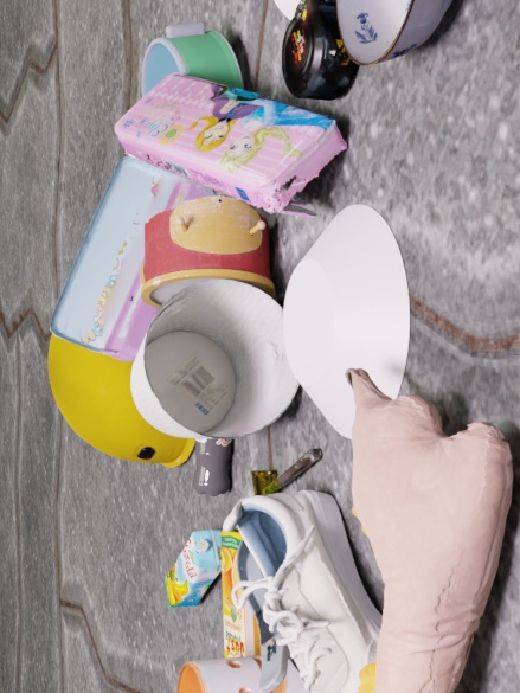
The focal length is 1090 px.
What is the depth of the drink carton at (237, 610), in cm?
95.5
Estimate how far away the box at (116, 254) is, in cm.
114.3
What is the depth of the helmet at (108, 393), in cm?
124.1
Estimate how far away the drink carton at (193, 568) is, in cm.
112.0
